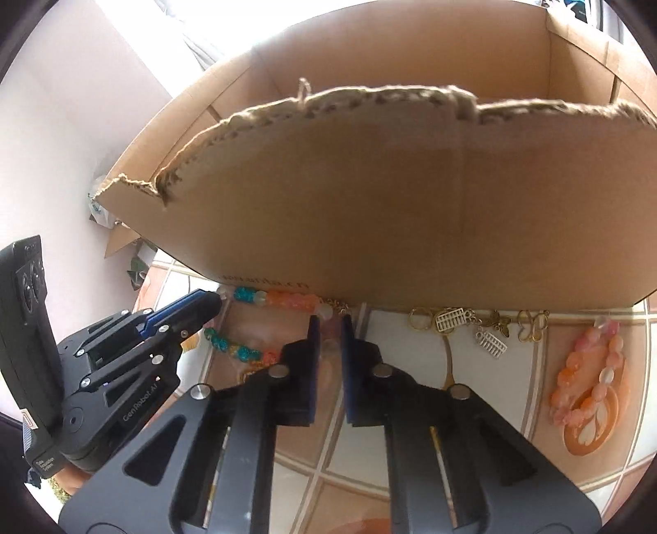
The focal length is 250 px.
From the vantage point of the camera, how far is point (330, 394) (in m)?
0.116

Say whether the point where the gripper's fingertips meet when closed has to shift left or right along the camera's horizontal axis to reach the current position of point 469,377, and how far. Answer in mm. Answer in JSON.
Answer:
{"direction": "right", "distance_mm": 64}

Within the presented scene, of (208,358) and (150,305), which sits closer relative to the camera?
(208,358)

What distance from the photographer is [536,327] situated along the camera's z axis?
92 millimetres

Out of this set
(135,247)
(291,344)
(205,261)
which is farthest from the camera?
(135,247)

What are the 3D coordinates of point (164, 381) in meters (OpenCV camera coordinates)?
(-0.083, 0.061, 0.096)

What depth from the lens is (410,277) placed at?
91mm

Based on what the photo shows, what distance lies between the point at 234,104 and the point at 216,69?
3.7 centimetres

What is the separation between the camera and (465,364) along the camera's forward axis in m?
0.100

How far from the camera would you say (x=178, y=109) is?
0.413 ft

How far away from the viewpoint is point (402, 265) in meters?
0.083

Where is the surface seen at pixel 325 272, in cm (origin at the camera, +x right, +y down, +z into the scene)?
(-0.2, 0.5, 10.5)

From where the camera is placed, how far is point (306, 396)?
0.073 metres

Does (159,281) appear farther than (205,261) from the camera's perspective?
Yes

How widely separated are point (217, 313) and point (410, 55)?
281mm

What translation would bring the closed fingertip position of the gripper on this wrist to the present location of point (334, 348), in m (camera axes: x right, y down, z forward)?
(0.001, 0.009, -0.001)

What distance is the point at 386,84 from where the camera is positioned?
0.211m

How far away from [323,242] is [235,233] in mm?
34

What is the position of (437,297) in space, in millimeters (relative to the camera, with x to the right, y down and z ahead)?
(48, 16, 105)

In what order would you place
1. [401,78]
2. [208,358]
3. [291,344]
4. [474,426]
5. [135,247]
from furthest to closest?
[135,247] → [401,78] → [208,358] → [291,344] → [474,426]

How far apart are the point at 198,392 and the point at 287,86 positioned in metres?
0.285

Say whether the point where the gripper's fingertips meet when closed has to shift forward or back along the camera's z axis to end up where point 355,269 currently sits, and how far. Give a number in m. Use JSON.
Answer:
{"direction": "back", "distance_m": 0.034}

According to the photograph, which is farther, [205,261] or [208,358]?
[208,358]

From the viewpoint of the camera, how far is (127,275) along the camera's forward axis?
2.674 feet

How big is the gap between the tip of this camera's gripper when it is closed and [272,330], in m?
0.040

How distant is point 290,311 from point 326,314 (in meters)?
0.024

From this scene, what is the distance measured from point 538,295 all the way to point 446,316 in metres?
0.048
